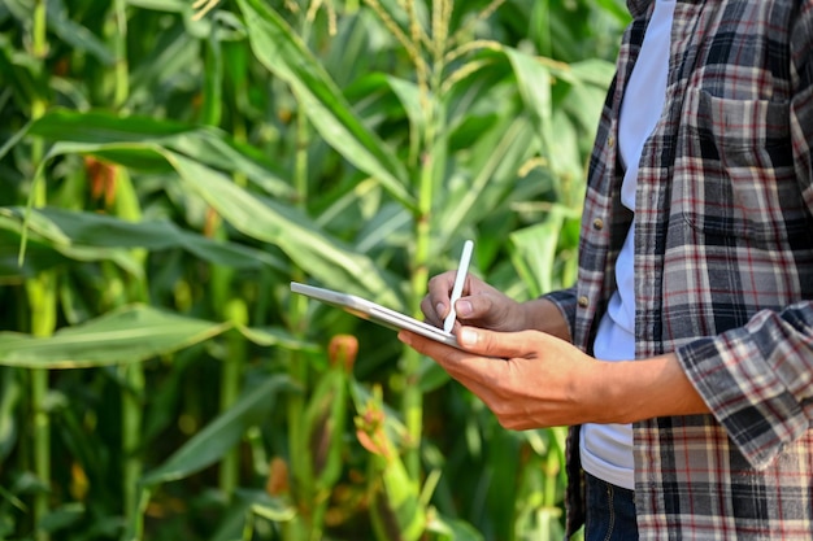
* **camera-to-surface at x=637, y=92 distance:** 1.81 metres
* **how much farther the green leaf at x=286, y=232 is than the white tablet at x=374, y=313:** 1.14 metres
* **viewer distance to the surface at x=659, y=244:** 1.68 metres
* **est. distance the white tablet at x=374, y=313 to the shirt chest pocket at x=739, y=170:** 0.36 metres
* **the shirt chest pocket at x=739, y=170 camera distance:** 1.62 metres
